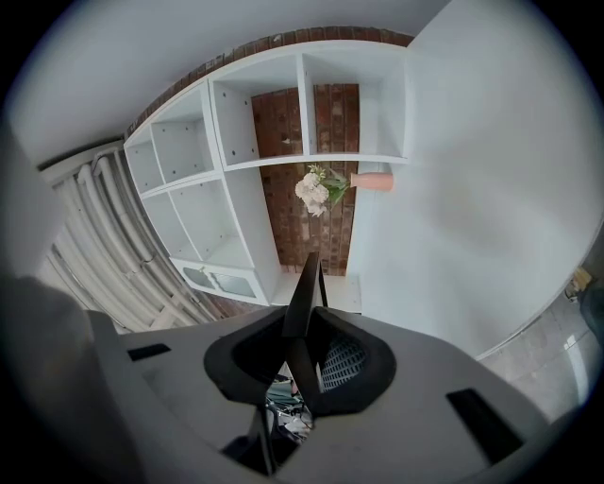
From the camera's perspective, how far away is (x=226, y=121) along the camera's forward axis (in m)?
0.325

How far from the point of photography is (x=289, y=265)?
2.871 feet

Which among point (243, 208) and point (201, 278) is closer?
point (243, 208)

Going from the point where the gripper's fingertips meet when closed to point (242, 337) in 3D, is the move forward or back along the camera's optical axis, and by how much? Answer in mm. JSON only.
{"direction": "back", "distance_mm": 50}

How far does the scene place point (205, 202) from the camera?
62.9cm

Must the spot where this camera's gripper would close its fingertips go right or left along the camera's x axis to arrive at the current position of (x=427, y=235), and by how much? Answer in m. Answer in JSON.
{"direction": "right", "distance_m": 0.245}

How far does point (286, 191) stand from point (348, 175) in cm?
27.5

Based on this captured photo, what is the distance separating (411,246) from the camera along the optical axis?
288mm

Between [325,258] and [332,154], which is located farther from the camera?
[325,258]

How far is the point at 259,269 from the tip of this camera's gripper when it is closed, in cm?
57.6

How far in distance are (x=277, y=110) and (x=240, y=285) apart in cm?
81.0

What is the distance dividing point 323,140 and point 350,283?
2.280 ft

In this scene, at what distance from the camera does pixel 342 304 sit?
0.617 metres

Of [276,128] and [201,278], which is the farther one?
[201,278]

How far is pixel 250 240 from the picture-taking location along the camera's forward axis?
1.842 feet

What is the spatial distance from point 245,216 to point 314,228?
330mm

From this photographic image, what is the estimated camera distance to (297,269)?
0.890 m

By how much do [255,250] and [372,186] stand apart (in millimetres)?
516

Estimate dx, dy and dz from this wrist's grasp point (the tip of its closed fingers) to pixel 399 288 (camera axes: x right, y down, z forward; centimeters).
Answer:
(25.7, 8.1, 21.9)

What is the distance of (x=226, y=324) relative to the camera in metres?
0.066

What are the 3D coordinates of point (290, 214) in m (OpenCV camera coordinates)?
(-0.073, -0.116, 0.673)

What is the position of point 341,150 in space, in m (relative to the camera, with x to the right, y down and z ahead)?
(0.153, -0.373, 0.544)

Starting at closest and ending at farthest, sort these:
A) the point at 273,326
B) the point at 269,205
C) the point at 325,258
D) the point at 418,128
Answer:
the point at 273,326, the point at 418,128, the point at 269,205, the point at 325,258

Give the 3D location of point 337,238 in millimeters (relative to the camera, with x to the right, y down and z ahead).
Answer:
(163, 2, 715)

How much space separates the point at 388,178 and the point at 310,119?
0.286 meters

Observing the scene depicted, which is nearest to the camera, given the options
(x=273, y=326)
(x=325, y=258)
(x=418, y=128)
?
(x=273, y=326)

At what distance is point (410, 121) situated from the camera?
0.728 ft
